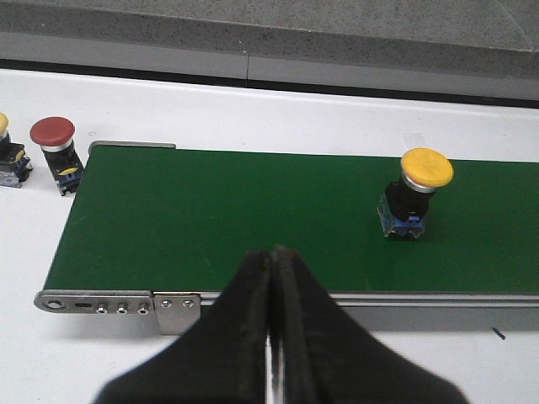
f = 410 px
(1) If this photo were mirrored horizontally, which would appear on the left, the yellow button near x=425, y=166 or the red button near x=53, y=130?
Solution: The yellow button
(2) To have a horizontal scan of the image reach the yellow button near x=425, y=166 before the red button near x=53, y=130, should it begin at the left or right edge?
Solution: Right
